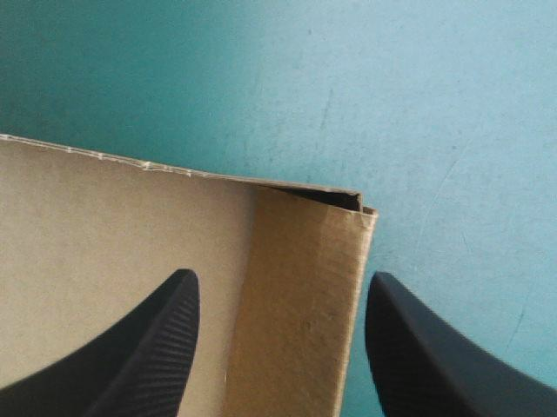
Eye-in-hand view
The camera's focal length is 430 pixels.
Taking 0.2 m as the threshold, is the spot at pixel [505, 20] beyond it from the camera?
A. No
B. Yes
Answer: B
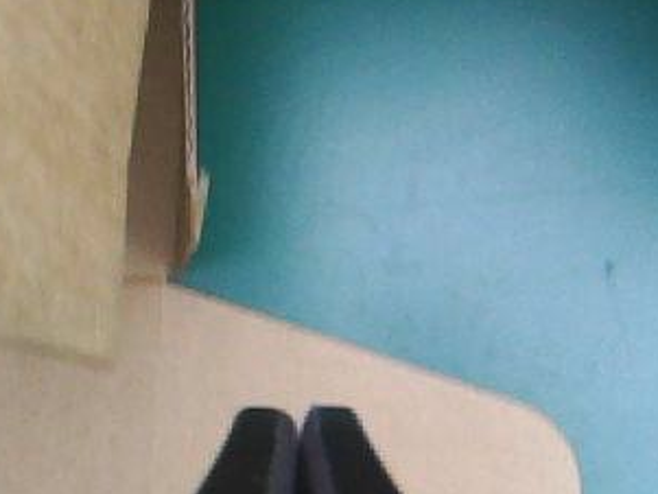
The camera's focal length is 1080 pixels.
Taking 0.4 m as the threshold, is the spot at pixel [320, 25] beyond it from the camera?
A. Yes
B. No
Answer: B
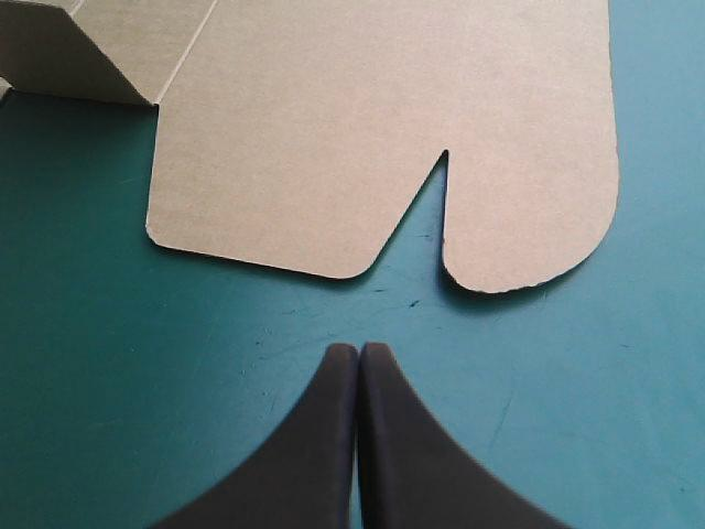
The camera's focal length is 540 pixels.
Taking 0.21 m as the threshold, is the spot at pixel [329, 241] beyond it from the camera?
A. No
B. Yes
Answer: B
